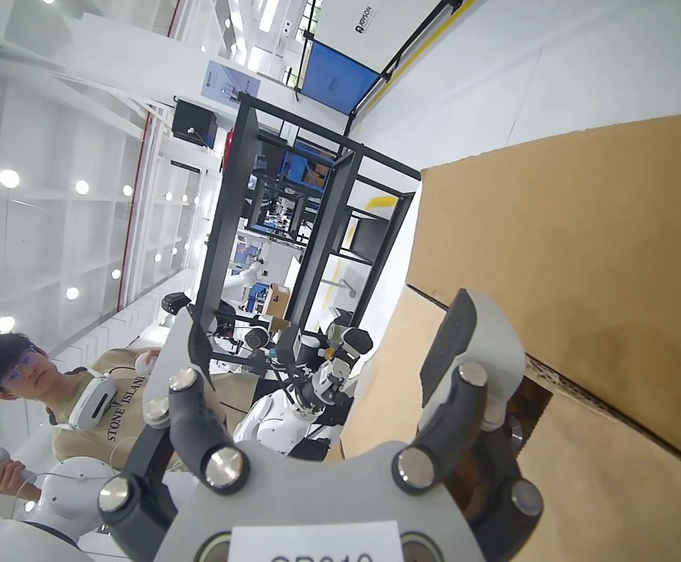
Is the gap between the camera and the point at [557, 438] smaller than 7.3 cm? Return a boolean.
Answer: False
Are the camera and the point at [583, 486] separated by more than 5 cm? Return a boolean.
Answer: True
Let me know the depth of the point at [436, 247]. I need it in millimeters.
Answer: Approx. 251 mm.
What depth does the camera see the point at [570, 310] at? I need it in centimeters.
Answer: Approx. 12.9 cm.
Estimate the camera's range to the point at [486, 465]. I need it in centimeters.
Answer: Approx. 7.4 cm.
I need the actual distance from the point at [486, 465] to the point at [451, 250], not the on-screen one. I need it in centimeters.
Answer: Approx. 18.3 cm.
